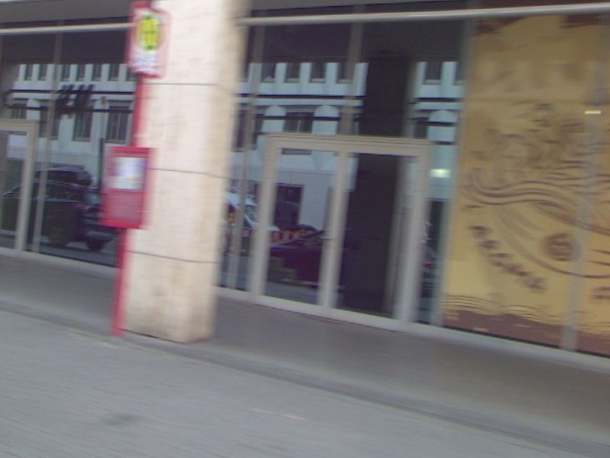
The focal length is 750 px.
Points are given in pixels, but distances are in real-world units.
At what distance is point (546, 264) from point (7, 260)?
8932 millimetres

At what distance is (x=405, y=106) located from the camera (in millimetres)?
13030

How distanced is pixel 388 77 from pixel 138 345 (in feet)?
24.8

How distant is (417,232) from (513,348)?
5.77 ft

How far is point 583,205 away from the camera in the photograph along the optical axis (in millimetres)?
9185

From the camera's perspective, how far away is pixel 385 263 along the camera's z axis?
515 inches

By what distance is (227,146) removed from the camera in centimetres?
782

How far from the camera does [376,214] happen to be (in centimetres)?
1319

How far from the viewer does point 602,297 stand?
906 centimetres

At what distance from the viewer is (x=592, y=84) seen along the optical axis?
921 cm

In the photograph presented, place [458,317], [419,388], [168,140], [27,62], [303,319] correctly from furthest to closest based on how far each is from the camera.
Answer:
[27,62]
[303,319]
[458,317]
[168,140]
[419,388]

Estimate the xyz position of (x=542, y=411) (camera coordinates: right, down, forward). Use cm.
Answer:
(197, 148, 677)

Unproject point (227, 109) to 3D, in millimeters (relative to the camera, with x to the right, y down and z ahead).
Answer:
(-814, -1191, 7719)

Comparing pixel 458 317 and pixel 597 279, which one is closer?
pixel 597 279

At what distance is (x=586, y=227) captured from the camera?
9164 millimetres

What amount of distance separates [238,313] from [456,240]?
2.93 metres

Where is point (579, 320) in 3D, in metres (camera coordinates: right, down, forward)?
(3.09, 1.01, 9.17)

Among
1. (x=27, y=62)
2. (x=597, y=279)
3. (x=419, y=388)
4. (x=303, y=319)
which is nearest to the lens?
(x=419, y=388)

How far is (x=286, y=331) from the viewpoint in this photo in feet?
29.7

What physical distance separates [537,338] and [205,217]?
4.31 m

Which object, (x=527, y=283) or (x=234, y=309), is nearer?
(x=527, y=283)

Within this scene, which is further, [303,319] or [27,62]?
[27,62]

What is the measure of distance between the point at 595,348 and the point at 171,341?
4.85 metres
